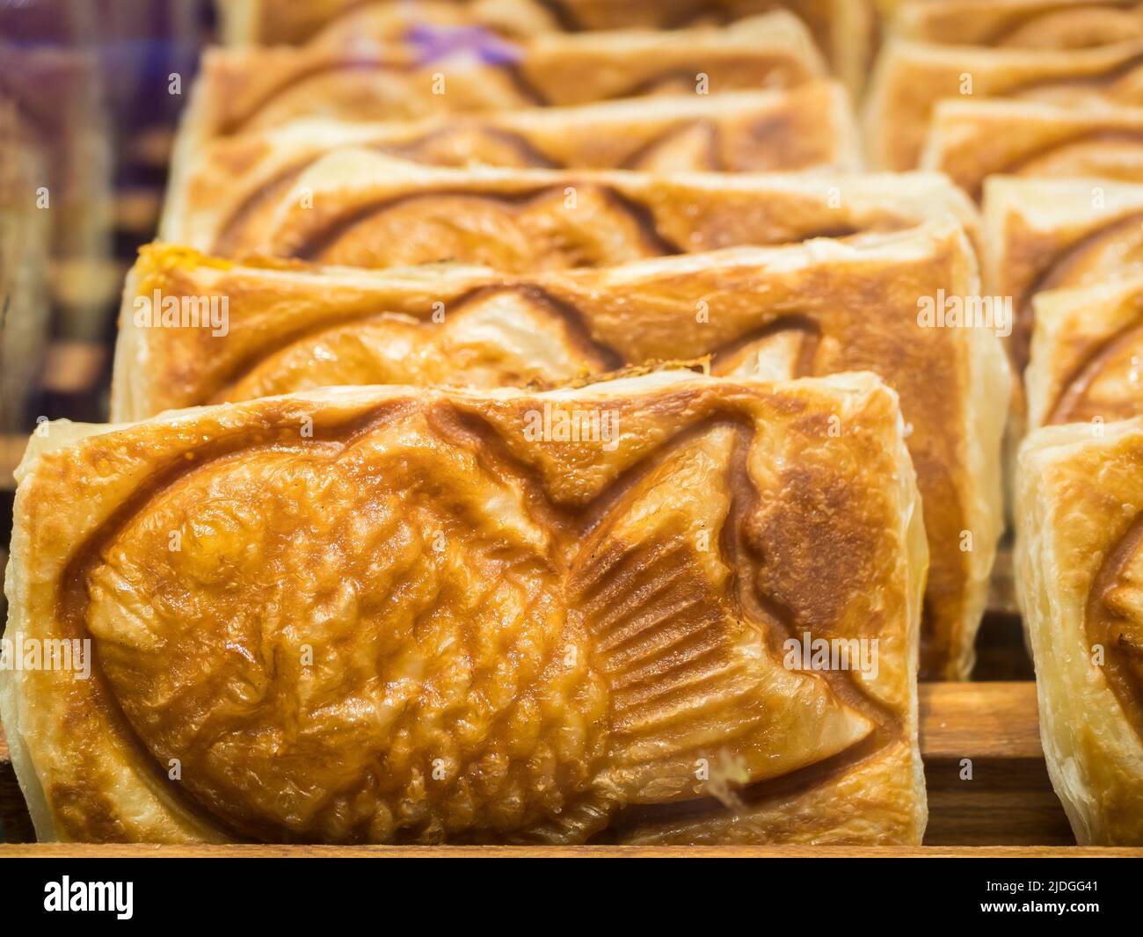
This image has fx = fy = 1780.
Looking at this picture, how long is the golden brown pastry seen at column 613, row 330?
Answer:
It comes to about 6.2 in.
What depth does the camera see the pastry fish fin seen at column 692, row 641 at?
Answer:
Close to 11.4 in.
